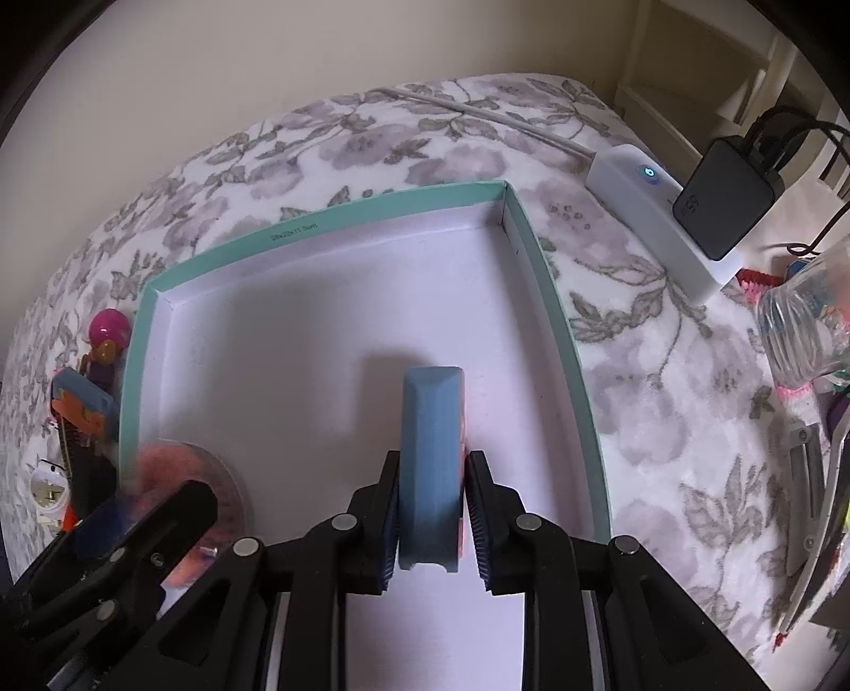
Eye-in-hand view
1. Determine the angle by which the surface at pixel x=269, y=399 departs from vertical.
90°
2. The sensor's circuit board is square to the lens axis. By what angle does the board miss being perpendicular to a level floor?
68°
